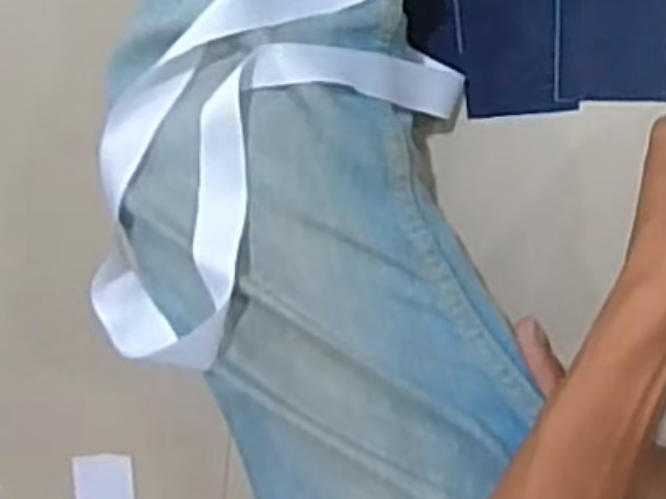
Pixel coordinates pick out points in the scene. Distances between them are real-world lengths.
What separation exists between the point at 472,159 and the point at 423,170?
2.6cm

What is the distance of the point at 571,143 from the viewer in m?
0.478

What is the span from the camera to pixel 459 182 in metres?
0.504

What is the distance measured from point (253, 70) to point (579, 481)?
213 millimetres

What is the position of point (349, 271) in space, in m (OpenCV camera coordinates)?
(0.009, 0.009, 0.425)

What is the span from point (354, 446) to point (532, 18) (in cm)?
22.6

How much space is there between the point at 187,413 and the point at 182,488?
4.7 cm

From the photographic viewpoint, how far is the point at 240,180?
418 mm

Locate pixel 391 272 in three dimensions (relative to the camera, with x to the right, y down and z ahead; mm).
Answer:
(27, 10, 430)

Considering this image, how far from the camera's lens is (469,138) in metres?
0.498

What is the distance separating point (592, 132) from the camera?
18.58 inches

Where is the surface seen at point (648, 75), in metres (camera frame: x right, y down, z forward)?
(0.155, -0.088, 0.458)

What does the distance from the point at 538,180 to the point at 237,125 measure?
0.160 meters

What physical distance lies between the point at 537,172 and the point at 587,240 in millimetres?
44

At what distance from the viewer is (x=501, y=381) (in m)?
0.428

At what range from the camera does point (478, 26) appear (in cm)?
48.4

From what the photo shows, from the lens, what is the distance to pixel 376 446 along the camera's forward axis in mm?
425

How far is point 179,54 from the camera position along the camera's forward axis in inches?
16.54
